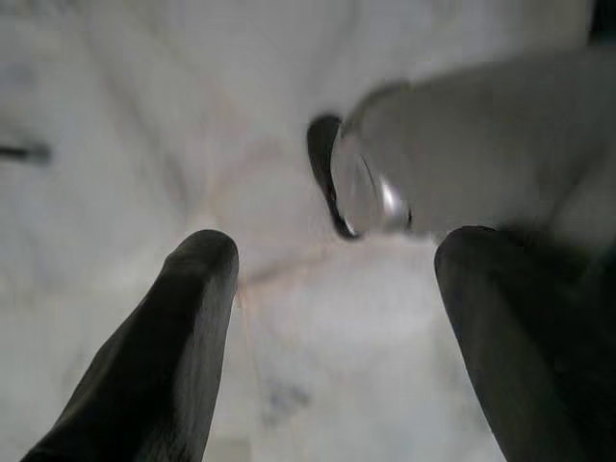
camera range gap point (381, 376) over point (379, 189) = 47.0 cm
nearest pick (point (285, 387), the marble floor located at (116, 126)) = the marble floor located at (116, 126)
depth reading for point (280, 193) = 60.4 cm
